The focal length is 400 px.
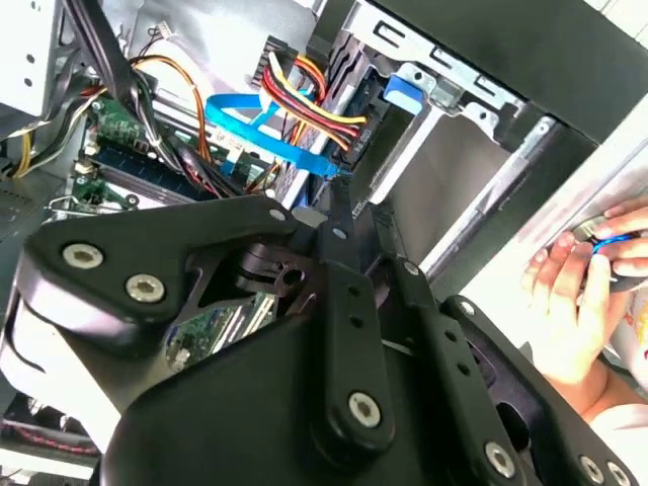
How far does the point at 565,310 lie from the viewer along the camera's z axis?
401mm

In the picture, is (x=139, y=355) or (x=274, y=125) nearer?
(x=139, y=355)

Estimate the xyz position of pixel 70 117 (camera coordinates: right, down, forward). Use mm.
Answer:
(-197, -96, 311)

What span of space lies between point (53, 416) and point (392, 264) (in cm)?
34.8

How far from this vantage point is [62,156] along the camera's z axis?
13.41 inches

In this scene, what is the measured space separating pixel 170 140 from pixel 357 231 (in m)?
0.179

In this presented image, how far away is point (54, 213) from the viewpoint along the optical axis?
0.333 meters

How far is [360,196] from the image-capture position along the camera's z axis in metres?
0.207

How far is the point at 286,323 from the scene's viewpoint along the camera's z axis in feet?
0.274

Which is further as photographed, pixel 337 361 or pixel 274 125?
pixel 274 125

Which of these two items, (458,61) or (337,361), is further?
(458,61)

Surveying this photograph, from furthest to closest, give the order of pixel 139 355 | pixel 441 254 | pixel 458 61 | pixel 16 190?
pixel 16 190 → pixel 441 254 → pixel 458 61 → pixel 139 355

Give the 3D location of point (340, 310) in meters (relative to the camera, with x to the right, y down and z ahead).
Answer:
(0.004, 0.014, 0.083)

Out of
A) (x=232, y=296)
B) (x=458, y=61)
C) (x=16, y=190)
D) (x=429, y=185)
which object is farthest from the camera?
(x=16, y=190)

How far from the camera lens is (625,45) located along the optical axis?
0.492 ft

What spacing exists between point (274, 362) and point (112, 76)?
191mm

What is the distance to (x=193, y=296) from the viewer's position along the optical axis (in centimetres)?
9.3

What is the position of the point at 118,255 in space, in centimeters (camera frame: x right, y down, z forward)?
(-3.7, 0.3, 7.2)

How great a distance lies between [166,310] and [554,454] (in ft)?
0.266

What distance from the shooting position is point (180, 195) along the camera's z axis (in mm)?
325

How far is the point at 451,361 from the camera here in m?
0.083

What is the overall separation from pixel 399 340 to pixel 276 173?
8.18 inches
